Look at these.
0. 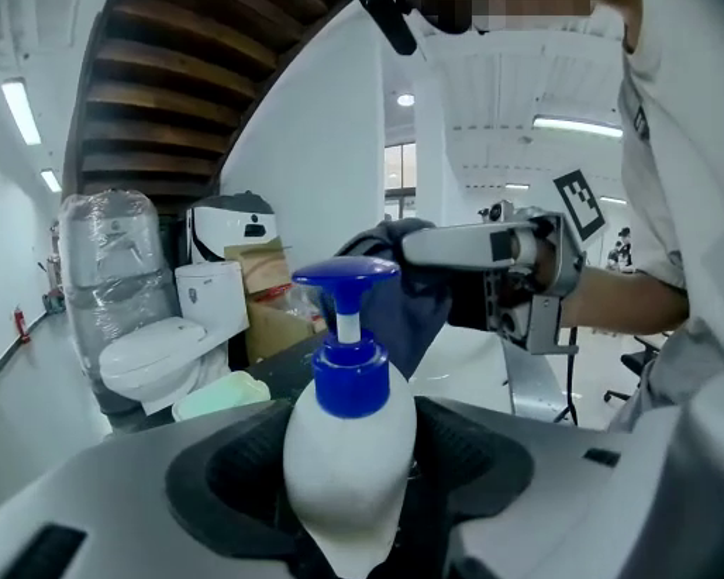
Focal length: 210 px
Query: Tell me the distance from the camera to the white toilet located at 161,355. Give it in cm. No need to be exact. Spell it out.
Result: fifty-six centimetres
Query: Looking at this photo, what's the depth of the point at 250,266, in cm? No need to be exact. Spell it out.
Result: ninety-seven centimetres
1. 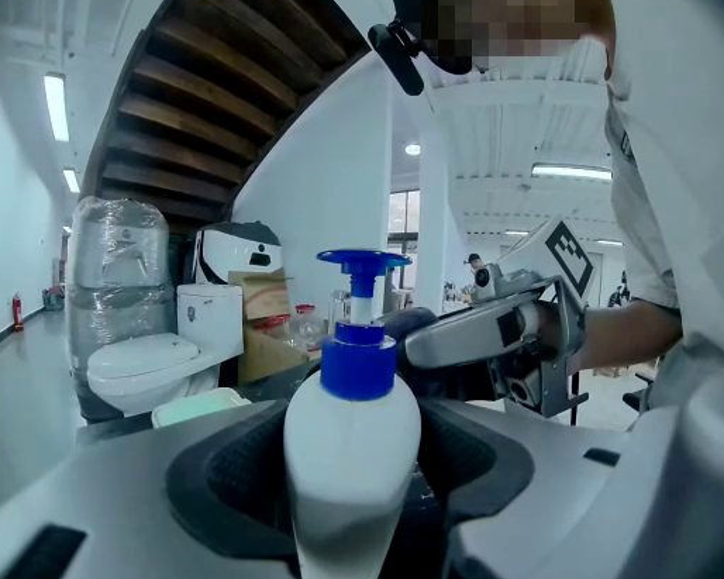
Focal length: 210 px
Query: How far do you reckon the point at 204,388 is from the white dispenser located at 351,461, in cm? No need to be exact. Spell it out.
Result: one hundred seventeen centimetres
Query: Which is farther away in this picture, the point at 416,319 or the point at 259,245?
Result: the point at 259,245
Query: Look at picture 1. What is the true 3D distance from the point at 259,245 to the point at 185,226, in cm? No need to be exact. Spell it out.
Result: one hundred thirty-eight centimetres
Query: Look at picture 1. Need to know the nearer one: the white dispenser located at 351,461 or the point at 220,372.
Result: the white dispenser located at 351,461
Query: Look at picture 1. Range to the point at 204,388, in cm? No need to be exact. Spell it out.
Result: eighty-three centimetres
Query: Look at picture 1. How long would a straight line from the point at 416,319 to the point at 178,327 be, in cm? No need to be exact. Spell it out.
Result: one hundred twenty-two centimetres
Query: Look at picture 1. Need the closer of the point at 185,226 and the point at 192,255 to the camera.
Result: the point at 192,255
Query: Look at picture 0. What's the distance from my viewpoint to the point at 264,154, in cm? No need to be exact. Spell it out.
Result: one hundred forty-four centimetres
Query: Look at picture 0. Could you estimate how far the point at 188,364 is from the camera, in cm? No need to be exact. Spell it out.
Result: sixty-six centimetres
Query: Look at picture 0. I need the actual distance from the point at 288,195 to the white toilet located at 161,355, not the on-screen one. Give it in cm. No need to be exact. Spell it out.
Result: one hundred twenty-six centimetres
